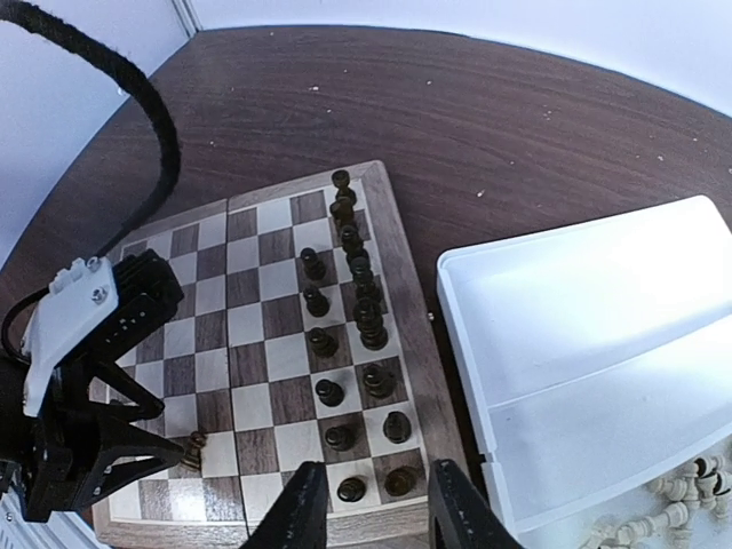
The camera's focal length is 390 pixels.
1. gripper pushed 20 cm where it points... still short of the white two-compartment tray @ x=590, y=328? (Y/N)
N
2. The chessboard @ x=235, y=371: how far in front of the fingers, along the direction the hand points?
14 cm
3. lateral delta fingertips to the dark pawn @ x=328, y=391
left: 3 cm
4. Work out how far left or right the white two-compartment tray @ x=590, y=328 is from the claw.
right: 16 cm
